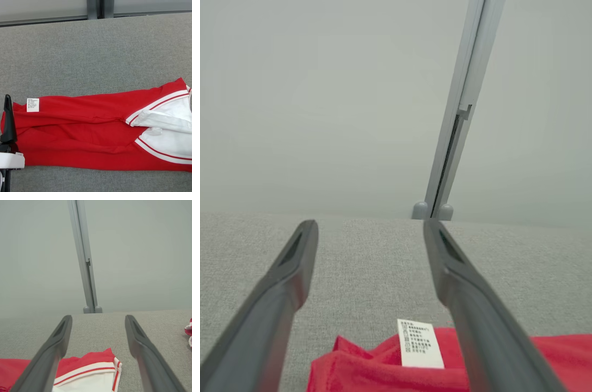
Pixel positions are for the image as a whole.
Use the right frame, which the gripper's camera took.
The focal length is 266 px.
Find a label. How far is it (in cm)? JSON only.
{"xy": [418, 343], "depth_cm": 17.0}
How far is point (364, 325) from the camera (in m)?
0.225
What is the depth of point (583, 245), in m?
0.394
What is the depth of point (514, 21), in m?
0.550
